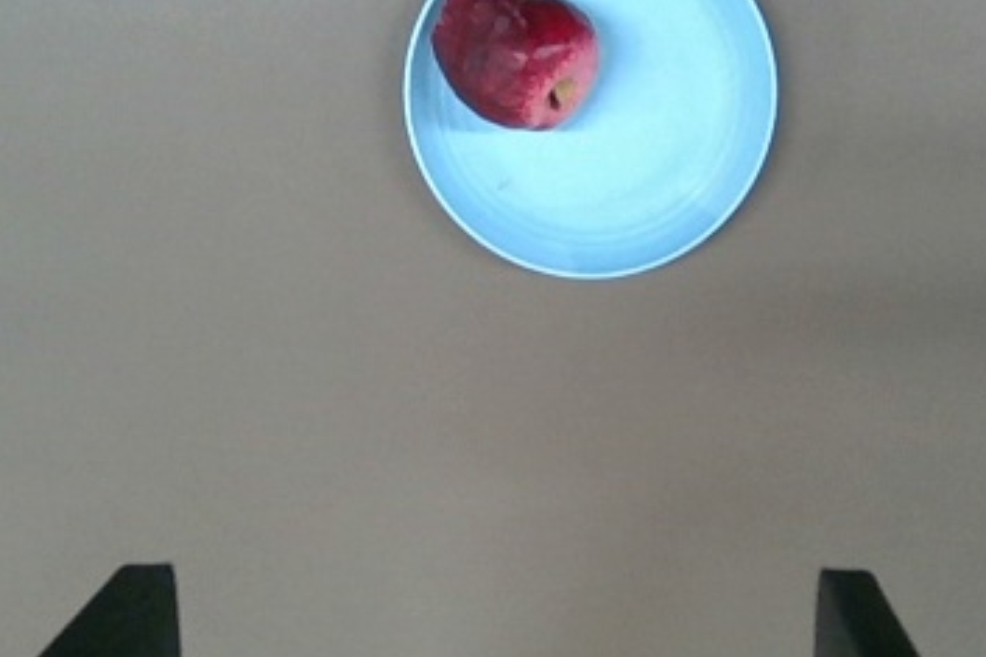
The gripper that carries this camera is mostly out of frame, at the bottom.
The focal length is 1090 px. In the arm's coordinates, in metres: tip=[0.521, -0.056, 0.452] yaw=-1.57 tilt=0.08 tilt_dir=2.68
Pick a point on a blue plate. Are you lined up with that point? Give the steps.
Blue plate: pixel (607, 197)
Where the gripper would land: (576, 206)
Offset right in the image ≈ 0.017 m
Offset up in the image ≈ 0.005 m
Image right, in the arm's axes = (cos(yaw), sin(yaw)) = (cos(-1.57), sin(-1.57)) = (0.001, -1.000)
Image up, in the arm's axes = (-sin(yaw), cos(yaw)) = (1.000, 0.001)
Move = offset right × image right + offset up × image up = 0.017 × (0.001, -1.000) + 0.005 × (1.000, 0.001) = (0.005, -0.017) m
Target = tip + move = (0.521, -0.056) + (0.005, -0.017) = (0.526, -0.073) m
Length of the move = √(0.005² + (-0.017)²) = 0.018 m
Lined up (within 0.02 m)? 0.018 < 0.02, so yes
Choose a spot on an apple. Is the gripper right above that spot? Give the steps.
Apple: pixel (515, 46)
Where the gripper would land: (576, 206)
Offset right in the image ≈ -0.027 m
Offset up in the image ≈ 0.088 m
Image right, in the arm's axes = (cos(yaw), sin(yaw)) = (cos(-1.57), sin(-1.57)) = (0.001, -1.000)
Image up, in the arm's axes = (-sin(yaw), cos(yaw)) = (1.000, 0.001)
Move = offset right × image right + offset up × image up = -0.027 × (0.001, -1.000) + 0.088 × (1.000, 0.001) = (0.088, 0.027) m
Target = tip + move = (0.521, -0.056) + (0.088, 0.027) = (0.609, -0.029) m
Length of the move = √(0.088² + 0.027²) = 0.092 m
Lined up (within 0.02 m)? 0.092 ≥ 0.02, so no
